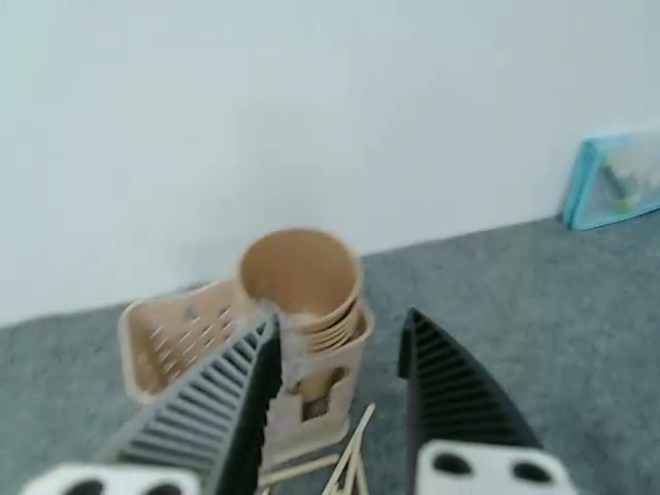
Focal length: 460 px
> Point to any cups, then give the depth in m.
(301, 281), 0.337 m
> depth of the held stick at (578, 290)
This photo doesn't show any held stick.
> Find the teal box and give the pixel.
(618, 180)
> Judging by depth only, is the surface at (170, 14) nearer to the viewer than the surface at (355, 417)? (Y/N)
Y.
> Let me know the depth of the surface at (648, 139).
Approximately 0.566 m.
